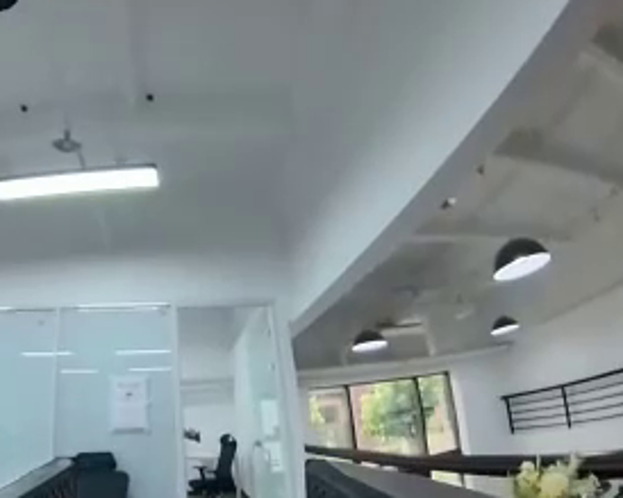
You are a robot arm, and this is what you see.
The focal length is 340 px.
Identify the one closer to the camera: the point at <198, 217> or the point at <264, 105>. the point at <264, 105>
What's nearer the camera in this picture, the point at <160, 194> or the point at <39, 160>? the point at <39, 160>
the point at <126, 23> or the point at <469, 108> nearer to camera the point at <469, 108>
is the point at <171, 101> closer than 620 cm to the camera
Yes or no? yes
